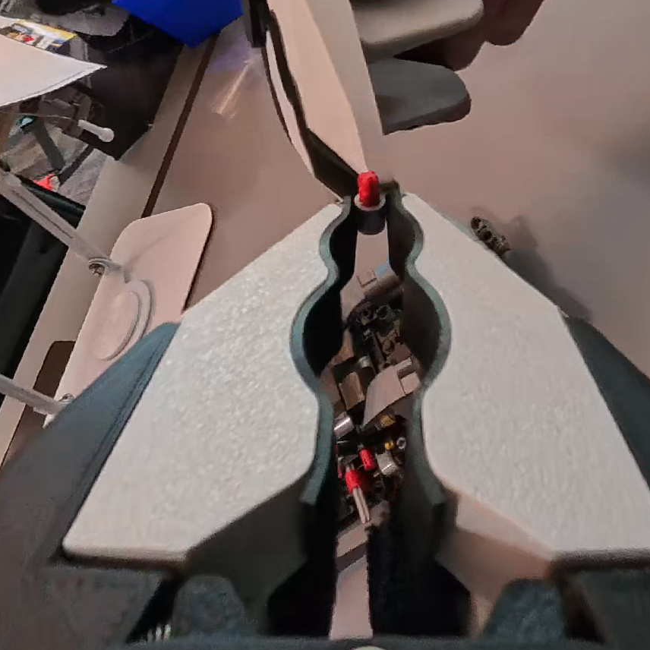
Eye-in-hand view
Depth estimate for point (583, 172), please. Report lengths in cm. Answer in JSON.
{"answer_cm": 28}

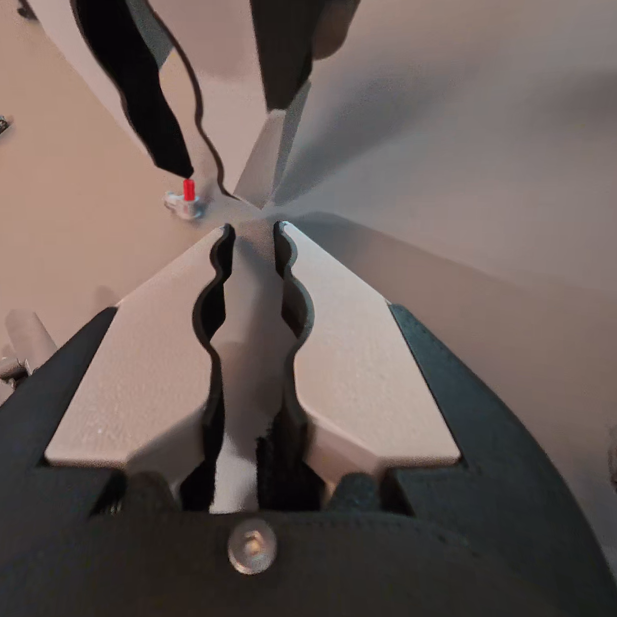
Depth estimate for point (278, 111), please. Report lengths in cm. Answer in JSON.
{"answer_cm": 8}

